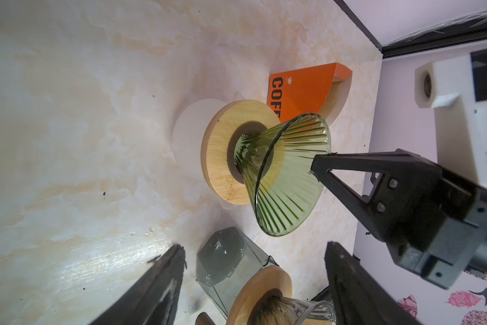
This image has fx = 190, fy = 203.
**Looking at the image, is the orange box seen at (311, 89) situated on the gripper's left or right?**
Right.

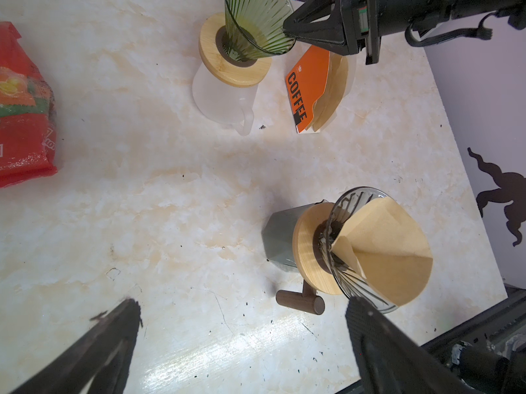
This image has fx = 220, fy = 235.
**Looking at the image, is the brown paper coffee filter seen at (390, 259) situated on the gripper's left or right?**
Right.

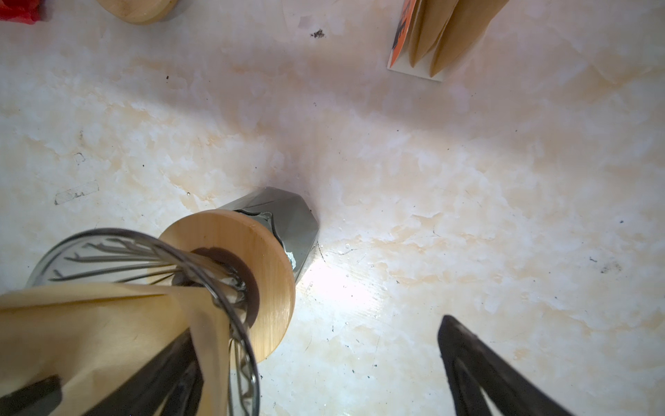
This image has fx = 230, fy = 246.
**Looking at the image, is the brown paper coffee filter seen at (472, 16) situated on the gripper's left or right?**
Right.

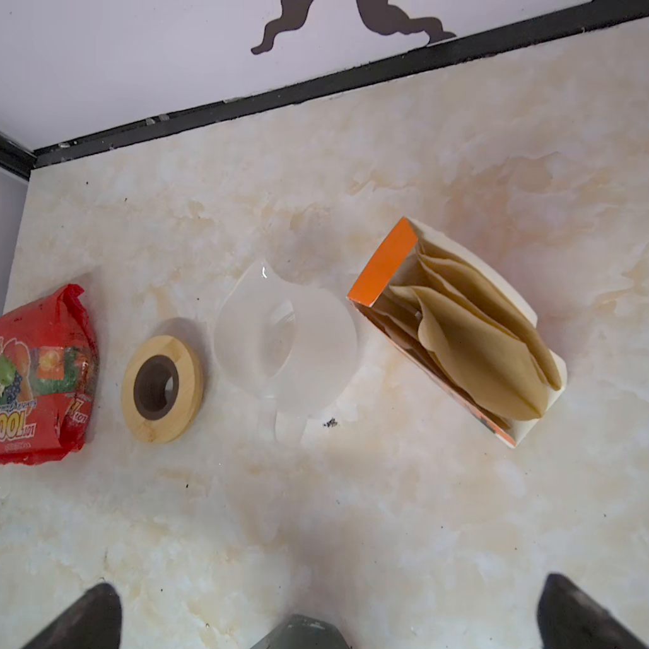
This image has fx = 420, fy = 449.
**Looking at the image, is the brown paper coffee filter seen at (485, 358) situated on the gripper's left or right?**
Right.

